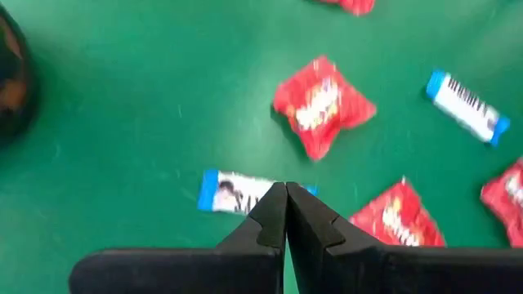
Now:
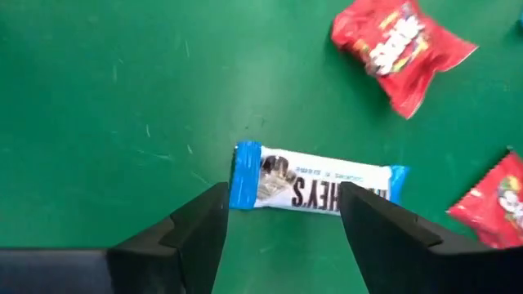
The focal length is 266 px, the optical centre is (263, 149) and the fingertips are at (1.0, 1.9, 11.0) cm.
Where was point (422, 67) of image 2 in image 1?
[333, 124]
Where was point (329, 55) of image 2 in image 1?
[272, 115]
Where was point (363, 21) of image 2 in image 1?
[294, 93]
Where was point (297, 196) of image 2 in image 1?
[238, 205]
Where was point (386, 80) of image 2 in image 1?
[306, 134]
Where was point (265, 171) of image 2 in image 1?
[221, 189]
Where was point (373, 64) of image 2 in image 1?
[298, 123]
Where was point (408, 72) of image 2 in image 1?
[322, 128]
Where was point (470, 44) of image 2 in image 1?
[373, 107]
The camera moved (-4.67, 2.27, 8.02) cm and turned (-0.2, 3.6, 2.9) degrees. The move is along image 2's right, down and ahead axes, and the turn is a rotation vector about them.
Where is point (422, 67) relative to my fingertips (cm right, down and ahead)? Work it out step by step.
Match in image 1: (333, 124)
Lens distortion: small
With the camera's turn undone = (333, 124) rotated by (0.2, -3.6, -2.9) degrees = (314, 120)
Shift in x = 314 − 422 = -108 px
Pixels from centre = 314 − 263 = 51 px
Depth = (focal length × move right − pixels from centre × move ahead) ÷ shift = (266 × (-4.67) − 51 × 8.02) ÷ (-108) = (-1242.22 − 409.02) ÷ (-108) = -1651.24 ÷ (-108) = 15.3 cm
Right of the camera ≈ 9.3 cm
Down from the camera ≈ -4.8 cm
From the fingertips = (right, down, depth) − fingertips = (9.3, -4.8, 15.3) − (1.0, 1.9, 11.0) = (8.3, -6.7, 4.3) cm
Is that point where the fingertips would close? no
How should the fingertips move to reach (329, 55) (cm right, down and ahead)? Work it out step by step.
Match in image 1: (272, 115)
Lens distortion: small
With the camera's turn undone = (272, 115) rotated by (0.2, -3.6, -2.9) degrees = (254, 114)
Shift in x = 254 − 329 = -75 px
Pixels from centre = 254 − 263 = -9 px
Depth = (focal length × move right − pixels from centre × move ahead) ÷ shift = (266 × (-4.67) − (-9) × 8.02) ÷ (-75) = (-1242.22 − (-72.18)) ÷ (-75) = -1170.04 ÷ (-75) = 15.6 cm
Right of the camera = (x − centre x) × depth ÷ focal length = (329 − 263) × 15.6 ÷ 266 = 3.9 cm
Down from the camera = (y − centre y) × depth ÷ focal length = (55 − 149) × 15.6 ÷ 266 = -5.5 cm
From the fingertips = (right, down, depth) − fingertips = (3.9, -5.5, 15.6) − (1.0, 1.9, 11.0) = (2.9, -7.4, 4.6) cm
Is that point where the fingertips would close? no
